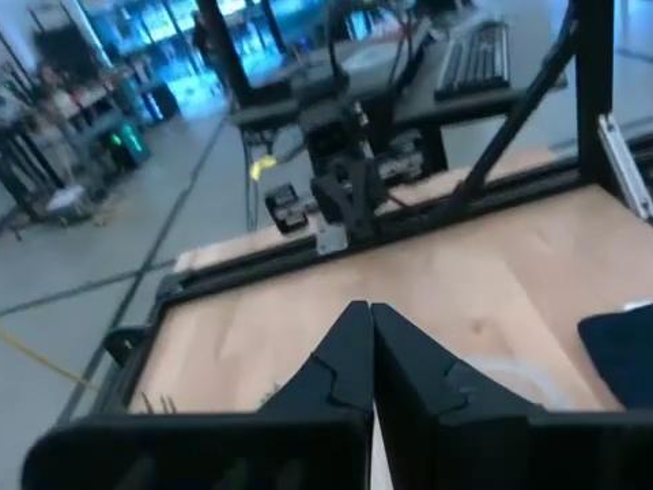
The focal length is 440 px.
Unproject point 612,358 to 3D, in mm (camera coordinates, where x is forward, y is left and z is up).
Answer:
(414, -275, -109)

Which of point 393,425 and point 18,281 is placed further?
point 18,281

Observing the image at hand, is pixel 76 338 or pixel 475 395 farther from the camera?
pixel 76 338

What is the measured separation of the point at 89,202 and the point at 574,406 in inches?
182.03

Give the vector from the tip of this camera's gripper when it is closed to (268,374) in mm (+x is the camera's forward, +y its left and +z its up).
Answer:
(451, 86, -145)

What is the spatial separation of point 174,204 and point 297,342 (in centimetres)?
339.1

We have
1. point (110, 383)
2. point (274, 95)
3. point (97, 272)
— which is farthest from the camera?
point (97, 272)

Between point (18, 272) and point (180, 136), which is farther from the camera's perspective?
point (180, 136)

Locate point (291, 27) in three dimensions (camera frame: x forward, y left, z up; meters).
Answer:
(1.056, 0.083, 0.519)

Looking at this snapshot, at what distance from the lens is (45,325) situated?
271.7 cm

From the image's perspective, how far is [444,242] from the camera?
670 mm

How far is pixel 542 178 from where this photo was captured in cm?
69.7

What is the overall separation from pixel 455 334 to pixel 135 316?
7.676 ft

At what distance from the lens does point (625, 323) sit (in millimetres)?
434

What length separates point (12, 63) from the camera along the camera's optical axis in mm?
3971

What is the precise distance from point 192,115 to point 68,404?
14.061 feet

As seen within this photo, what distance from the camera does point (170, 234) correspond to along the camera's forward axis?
324.0 cm

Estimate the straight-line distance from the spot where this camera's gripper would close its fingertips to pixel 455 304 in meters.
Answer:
0.476

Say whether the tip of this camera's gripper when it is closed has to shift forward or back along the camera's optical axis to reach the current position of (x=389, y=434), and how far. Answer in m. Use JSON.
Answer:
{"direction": "back", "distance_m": 0.024}

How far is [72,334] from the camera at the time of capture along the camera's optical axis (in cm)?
254.0

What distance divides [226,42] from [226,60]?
0.040 meters

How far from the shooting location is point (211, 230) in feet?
10.058

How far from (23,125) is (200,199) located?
172.1cm

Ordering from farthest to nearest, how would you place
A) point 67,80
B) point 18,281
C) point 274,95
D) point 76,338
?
point 67,80, point 18,281, point 76,338, point 274,95

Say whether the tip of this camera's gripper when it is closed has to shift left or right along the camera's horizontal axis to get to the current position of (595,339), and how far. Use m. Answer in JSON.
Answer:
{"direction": "right", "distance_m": 0.257}

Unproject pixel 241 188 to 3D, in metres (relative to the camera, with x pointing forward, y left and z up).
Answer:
(3.535, 0.678, 0.450)

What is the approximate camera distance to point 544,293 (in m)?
0.524
